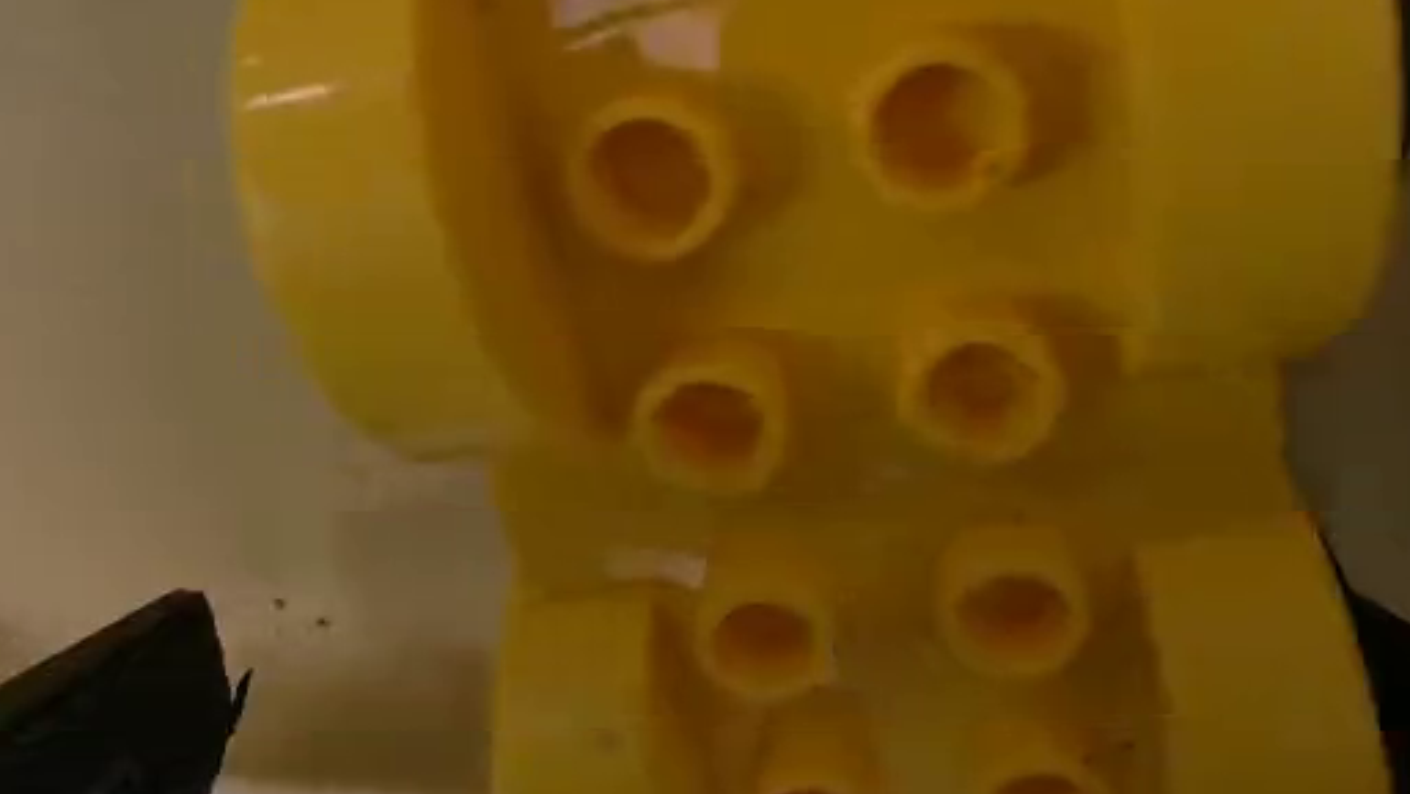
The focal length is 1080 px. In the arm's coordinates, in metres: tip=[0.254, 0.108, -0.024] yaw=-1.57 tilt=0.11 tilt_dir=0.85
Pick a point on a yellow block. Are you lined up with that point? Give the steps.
Yellow block: at (790, 278)
Going straight down, the gripper lands at: (749, 646)
Error right in the picture ≈ 0.004 m
Error up in the picture ≈ 0.044 m
Picture right, in the arm's axes = (cos(yaw), sin(yaw)) = (cos(-1.57), sin(-1.57)) = (0.001, -1.000)
Picture up, in the arm's axes = (-sin(yaw), cos(yaw)) = (1.000, 0.001)
Move = error right × picture right + error up × picture up = 0.004 × (0.001, -1.000) + 0.044 × (1.000, 0.001) = (0.044, -0.004) m
Goal = tip + move = (0.254, 0.108) + (0.044, -0.004) = (0.298, 0.104) m
Length of the move = √(0.044² + (-0.004)²) = 0.044 m
Lined up (within 0.02 m)? 0.044 ≥ 0.02, so no
